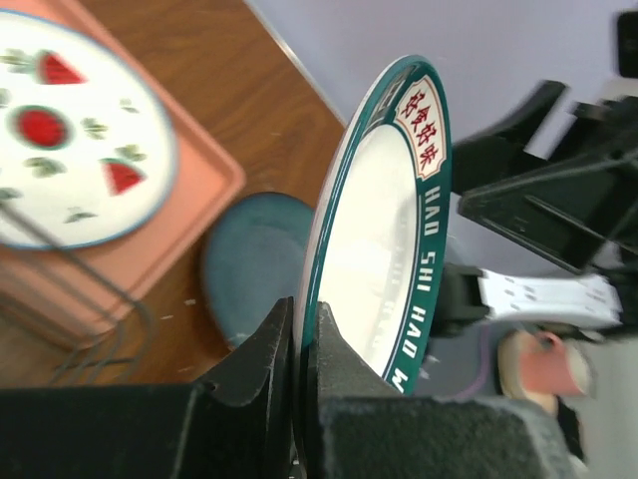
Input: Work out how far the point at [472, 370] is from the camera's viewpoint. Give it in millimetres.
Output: 676 millimetres.
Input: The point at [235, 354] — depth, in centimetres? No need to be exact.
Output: 9 centimetres.
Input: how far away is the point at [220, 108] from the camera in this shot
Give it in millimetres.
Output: 482 millimetres.
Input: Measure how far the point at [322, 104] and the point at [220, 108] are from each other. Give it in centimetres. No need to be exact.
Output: 20 centimetres.
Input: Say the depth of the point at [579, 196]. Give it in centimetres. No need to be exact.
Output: 21 centimetres.
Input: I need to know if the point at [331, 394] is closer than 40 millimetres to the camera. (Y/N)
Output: N.
